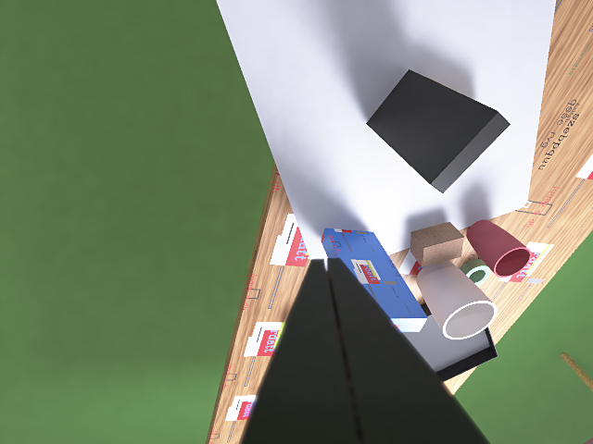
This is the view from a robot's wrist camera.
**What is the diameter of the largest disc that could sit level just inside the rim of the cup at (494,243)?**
54 millimeters

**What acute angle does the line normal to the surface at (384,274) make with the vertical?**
90°

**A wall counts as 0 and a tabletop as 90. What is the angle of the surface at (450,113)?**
0°

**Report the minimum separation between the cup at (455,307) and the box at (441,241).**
35 millimeters

